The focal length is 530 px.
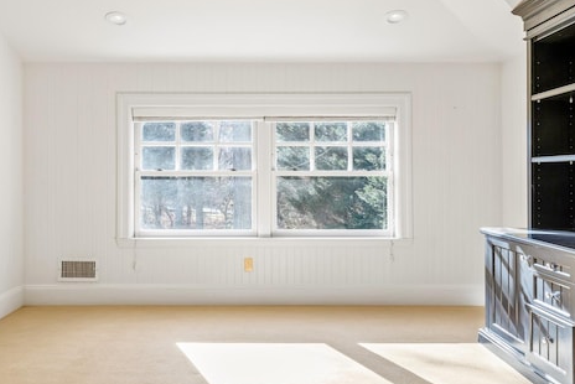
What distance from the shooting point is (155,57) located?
4628 millimetres

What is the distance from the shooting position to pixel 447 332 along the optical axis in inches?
156

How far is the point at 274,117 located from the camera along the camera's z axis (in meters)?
4.80

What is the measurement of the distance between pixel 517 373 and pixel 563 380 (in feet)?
1.41

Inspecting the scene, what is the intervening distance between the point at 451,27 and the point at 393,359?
8.60ft

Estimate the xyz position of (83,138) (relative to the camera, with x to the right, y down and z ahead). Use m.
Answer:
(-1.83, -0.48, 4.70)

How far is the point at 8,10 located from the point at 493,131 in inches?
164

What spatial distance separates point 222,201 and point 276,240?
24.8 inches

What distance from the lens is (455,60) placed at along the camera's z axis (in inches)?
187

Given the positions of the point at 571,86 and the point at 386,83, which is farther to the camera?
the point at 386,83

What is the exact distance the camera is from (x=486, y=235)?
3.56 meters

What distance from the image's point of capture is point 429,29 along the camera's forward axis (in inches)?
170

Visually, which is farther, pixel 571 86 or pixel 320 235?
pixel 320 235

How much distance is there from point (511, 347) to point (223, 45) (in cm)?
311

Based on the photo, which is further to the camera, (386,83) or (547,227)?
(386,83)

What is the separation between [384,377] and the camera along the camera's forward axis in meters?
3.08

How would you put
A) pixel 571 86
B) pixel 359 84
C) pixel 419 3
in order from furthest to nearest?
1. pixel 359 84
2. pixel 419 3
3. pixel 571 86

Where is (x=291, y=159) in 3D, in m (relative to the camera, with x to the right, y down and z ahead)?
(0.04, -0.30, 4.92)

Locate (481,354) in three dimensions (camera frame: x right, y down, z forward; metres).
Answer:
(1.24, 1.04, 3.48)

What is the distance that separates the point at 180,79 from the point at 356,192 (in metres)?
1.90

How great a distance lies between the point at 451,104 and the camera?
4825mm

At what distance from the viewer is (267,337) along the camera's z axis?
3798mm

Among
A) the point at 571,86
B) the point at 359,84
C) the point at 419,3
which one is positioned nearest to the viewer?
the point at 571,86
